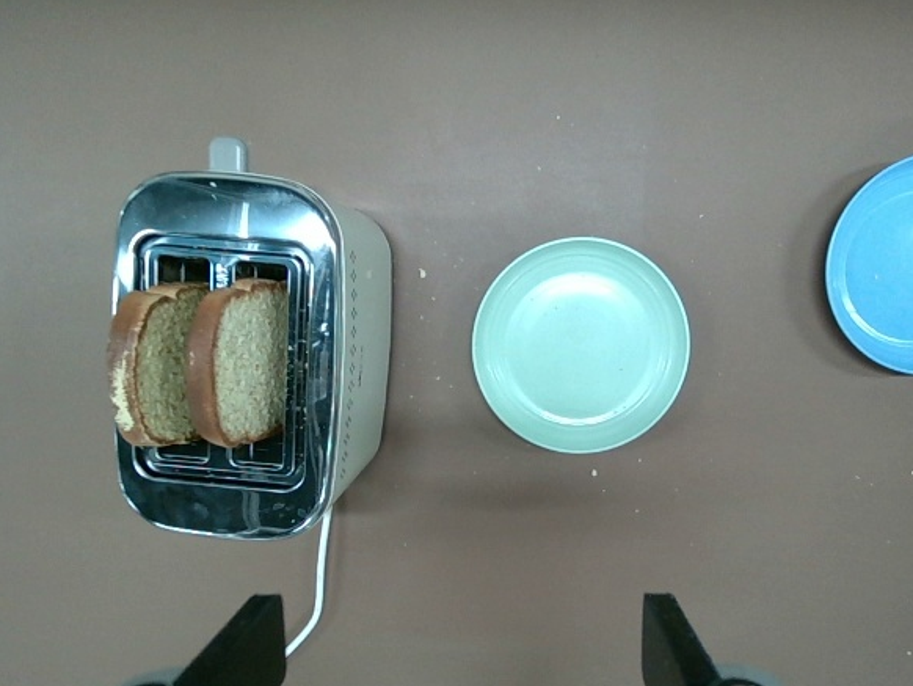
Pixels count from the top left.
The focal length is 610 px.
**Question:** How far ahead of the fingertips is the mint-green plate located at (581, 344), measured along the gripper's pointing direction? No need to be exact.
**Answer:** about 0.42 m

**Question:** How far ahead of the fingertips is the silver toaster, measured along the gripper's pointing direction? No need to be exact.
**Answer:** about 0.29 m

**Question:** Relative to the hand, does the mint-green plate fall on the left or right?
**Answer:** right

